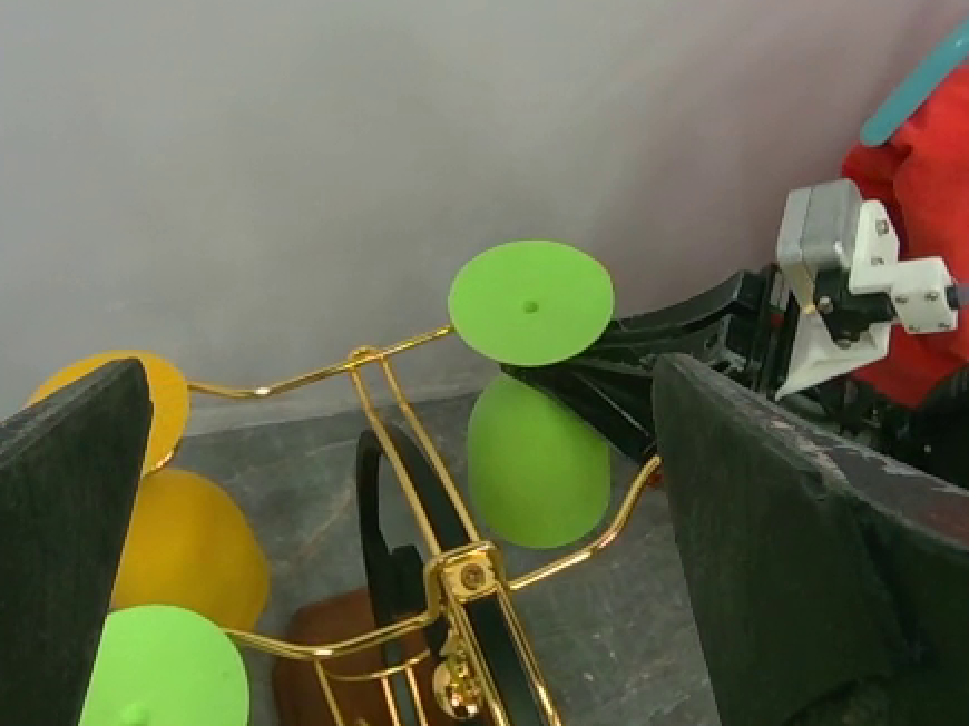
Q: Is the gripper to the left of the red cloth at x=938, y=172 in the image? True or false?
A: true
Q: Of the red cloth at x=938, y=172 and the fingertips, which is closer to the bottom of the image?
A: the fingertips
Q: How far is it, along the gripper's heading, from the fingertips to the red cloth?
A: 18.1 cm
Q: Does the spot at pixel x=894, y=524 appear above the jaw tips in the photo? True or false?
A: false
